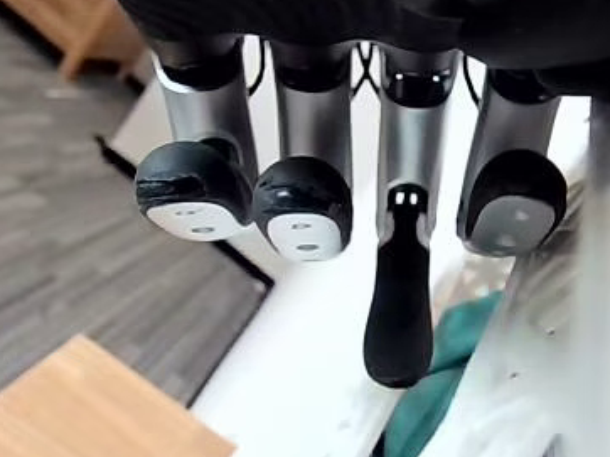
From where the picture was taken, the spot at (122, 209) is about 1426 mm away.
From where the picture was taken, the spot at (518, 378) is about 83 mm away.
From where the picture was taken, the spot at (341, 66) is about 107 mm away.
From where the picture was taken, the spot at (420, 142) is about 106 mm away.
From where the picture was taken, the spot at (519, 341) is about 88 mm away.
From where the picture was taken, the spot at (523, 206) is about 90 mm away.
